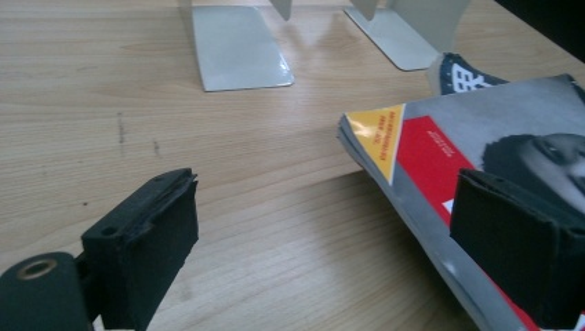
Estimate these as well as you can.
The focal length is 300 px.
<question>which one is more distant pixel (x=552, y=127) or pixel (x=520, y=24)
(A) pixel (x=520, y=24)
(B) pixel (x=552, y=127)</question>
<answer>A</answer>
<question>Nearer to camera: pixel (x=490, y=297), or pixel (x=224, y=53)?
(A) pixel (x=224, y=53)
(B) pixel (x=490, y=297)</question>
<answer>B</answer>
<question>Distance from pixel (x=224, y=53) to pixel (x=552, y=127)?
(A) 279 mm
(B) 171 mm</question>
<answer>A</answer>
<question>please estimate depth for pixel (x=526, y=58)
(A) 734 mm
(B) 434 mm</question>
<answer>B</answer>
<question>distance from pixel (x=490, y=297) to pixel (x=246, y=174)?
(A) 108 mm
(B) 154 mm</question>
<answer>B</answer>
